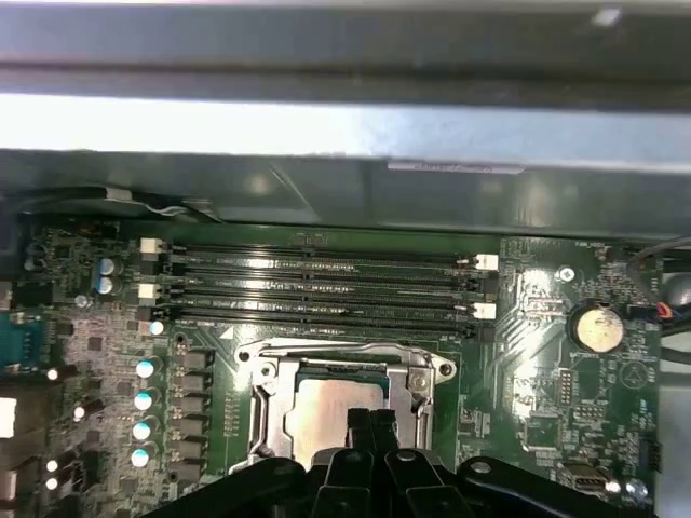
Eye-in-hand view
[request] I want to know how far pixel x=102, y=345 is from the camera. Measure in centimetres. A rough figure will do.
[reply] About 21cm.
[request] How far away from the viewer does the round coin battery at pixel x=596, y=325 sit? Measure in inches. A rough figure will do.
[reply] Close to 7in.
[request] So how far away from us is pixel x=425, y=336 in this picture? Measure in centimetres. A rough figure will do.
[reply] 20cm or so.
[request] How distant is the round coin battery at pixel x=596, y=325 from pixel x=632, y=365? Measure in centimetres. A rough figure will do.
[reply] approx 3cm
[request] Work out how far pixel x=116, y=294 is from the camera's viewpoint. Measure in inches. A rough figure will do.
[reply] 8in, roughly.
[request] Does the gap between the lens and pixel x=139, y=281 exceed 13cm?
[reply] Yes.
